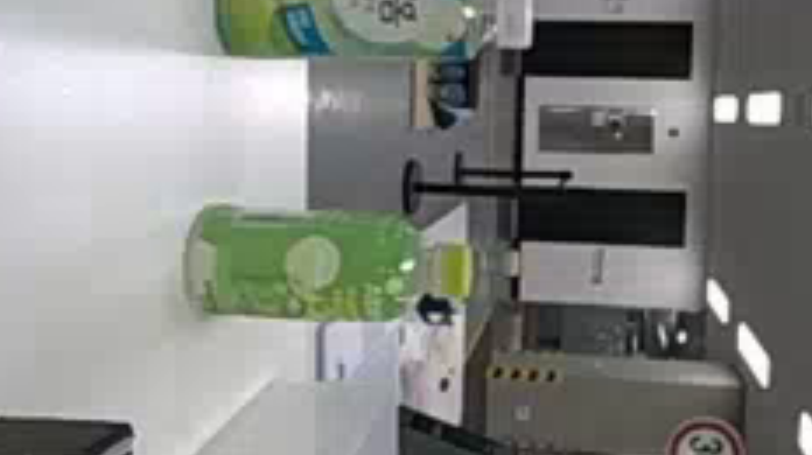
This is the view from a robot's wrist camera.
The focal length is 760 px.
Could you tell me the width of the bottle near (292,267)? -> ~5.9cm.
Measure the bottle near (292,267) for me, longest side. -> ~15.6cm.
